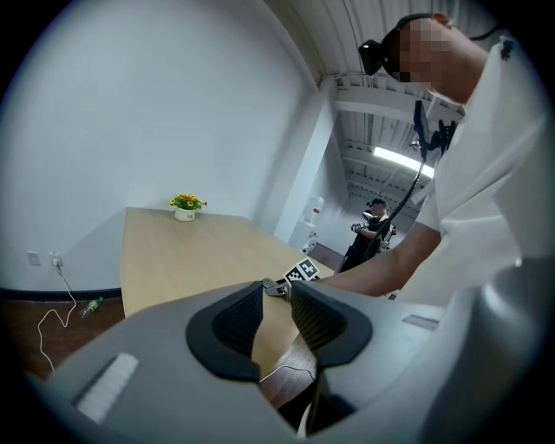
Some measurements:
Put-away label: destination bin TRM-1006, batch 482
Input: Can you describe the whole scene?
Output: A light wooden table stands against a pale wall, with a potted bunch of yellow flowers near its far end. On the right, a person in a white shirt wears a device on their head, and another person in dark clothes stands in the background. Dark gripper jaws fill the lower middle of the view, and a white cord hangs from a wall outlet on the left.
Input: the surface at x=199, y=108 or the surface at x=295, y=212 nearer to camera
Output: surface at x=199, y=108
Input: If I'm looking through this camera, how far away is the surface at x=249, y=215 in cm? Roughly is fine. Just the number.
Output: 141
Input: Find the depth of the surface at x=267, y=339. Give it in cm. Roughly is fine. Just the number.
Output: 28
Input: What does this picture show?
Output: A fisheye view past dark gripper jaws shows a person in a white shirt and head-mounted gear beside a wooden table with a pot of yellow flowers on it.
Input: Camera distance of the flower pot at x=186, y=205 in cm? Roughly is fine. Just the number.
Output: 69
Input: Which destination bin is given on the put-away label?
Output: The destination bin is TRM-1006.
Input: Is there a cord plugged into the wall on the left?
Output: Yes, a white one.
